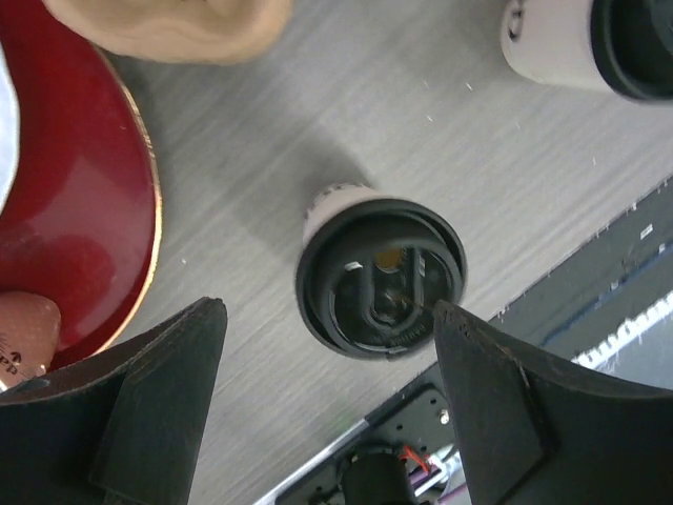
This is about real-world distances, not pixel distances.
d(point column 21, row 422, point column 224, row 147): 0.25 meters
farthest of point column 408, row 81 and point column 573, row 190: Point column 573, row 190
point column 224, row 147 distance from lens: 0.28 meters
